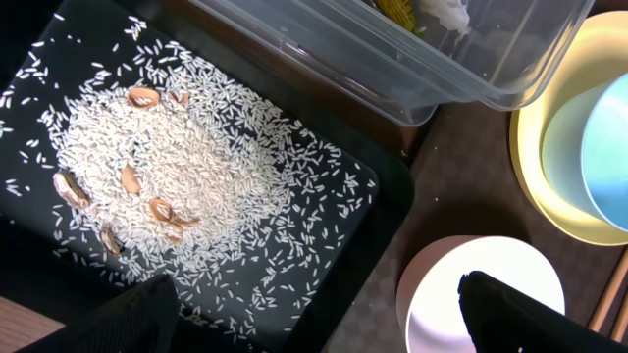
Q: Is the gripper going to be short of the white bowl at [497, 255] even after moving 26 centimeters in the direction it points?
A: no
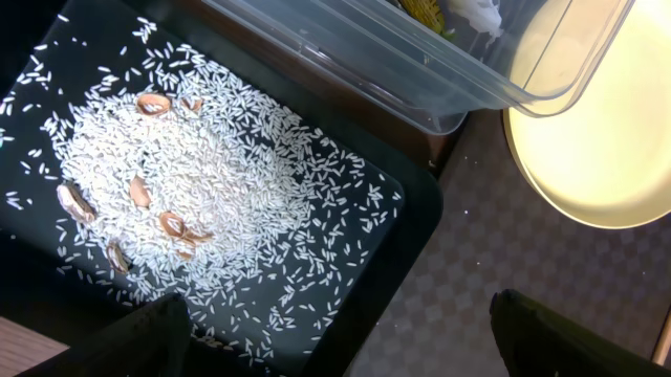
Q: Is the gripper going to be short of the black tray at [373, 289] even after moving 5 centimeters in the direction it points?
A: yes
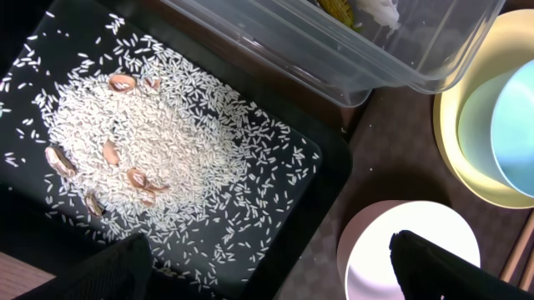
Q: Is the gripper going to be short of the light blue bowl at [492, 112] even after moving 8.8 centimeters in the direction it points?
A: yes
